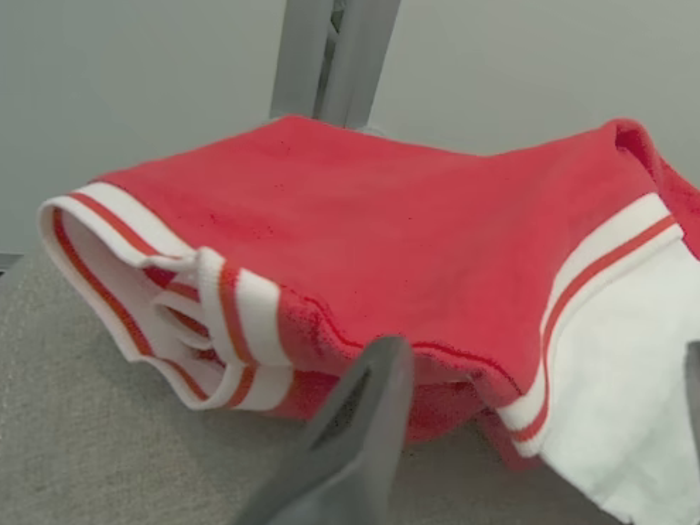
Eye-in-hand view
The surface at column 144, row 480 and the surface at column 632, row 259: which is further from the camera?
The surface at column 144, row 480.
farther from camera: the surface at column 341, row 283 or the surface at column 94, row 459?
The surface at column 94, row 459.
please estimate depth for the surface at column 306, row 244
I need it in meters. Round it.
0.18m.
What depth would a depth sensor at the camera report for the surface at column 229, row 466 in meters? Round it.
0.22m.
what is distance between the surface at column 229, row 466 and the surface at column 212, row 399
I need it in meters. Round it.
0.03m.
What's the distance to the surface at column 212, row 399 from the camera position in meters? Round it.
0.20m.
